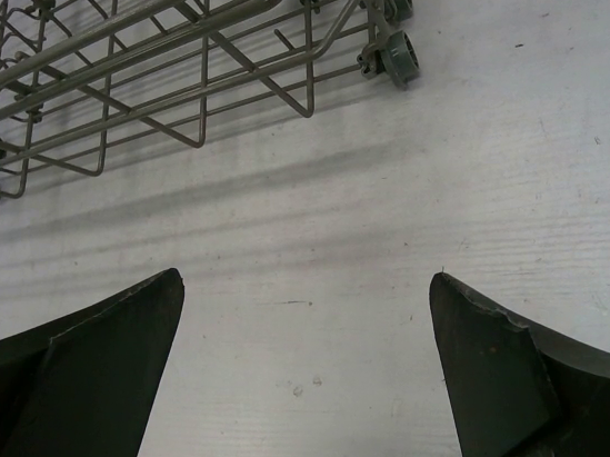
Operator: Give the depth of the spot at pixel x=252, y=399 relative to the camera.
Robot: Around 11.4 inches.
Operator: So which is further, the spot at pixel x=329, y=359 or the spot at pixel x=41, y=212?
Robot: The spot at pixel x=41, y=212.
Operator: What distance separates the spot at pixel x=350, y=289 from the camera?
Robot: Around 10.7 inches.
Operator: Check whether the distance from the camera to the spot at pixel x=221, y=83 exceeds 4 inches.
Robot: Yep.
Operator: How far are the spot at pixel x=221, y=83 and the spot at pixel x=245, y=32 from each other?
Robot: Around 5.6 inches.
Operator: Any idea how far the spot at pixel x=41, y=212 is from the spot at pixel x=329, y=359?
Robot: Around 13.8 inches.
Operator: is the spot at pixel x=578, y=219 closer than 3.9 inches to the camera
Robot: Nope.
